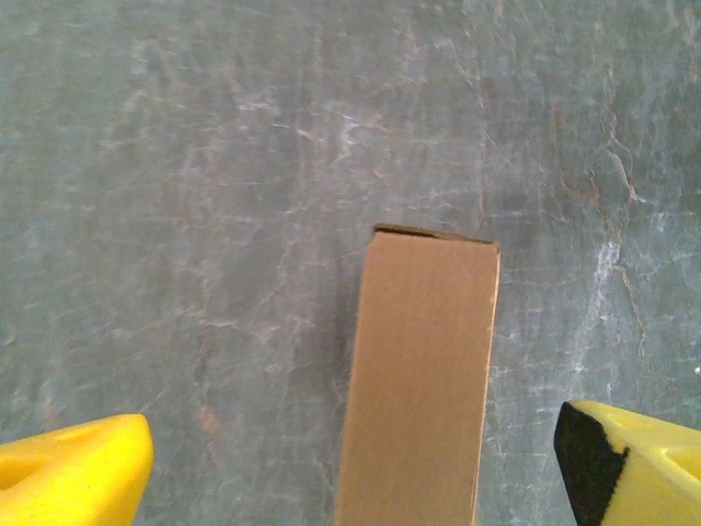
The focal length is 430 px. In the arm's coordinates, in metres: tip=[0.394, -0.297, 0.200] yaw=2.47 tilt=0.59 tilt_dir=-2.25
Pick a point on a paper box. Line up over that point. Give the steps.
Paper box: at (422, 384)
Where the gripper would land: (351, 393)
Offset right in the picture ≈ 0.022 m
Offset up in the picture ≈ 0.002 m
Picture right, in the arm's axes = (cos(yaw), sin(yaw)) = (cos(2.47), sin(2.47)) = (-0.783, 0.622)
Picture up, in the arm's axes = (-sin(yaw), cos(yaw)) = (-0.622, -0.783)
Move = offset right · picture right + offset up · picture up = 0.022 · (-0.783, 0.622) + 0.002 · (-0.622, -0.783) = (-0.018, 0.012) m
New position = tip + move = (0.394, -0.297) + (-0.018, 0.012) = (0.376, -0.285) m
Length of the move = √((-0.018)² + 0.012²) = 0.022 m
Already lined up (within 0.02 m)? 0.022 ≥ 0.02, so no
